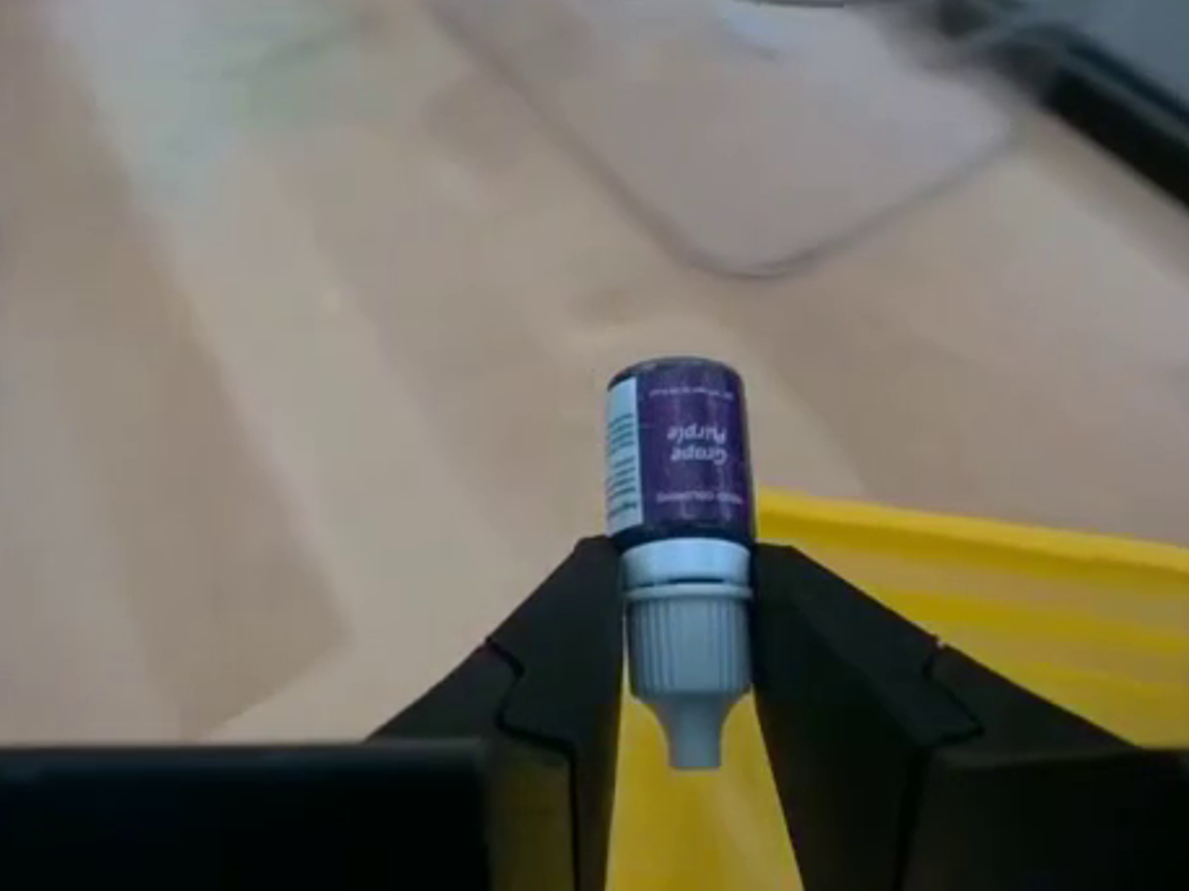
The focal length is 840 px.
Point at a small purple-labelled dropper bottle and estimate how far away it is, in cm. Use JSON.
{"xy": [676, 515], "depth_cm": 9.6}
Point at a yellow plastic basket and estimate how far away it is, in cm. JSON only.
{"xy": [1115, 645], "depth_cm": 18.0}
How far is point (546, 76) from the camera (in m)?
0.328
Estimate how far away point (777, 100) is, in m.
0.316
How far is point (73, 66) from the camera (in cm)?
34.2
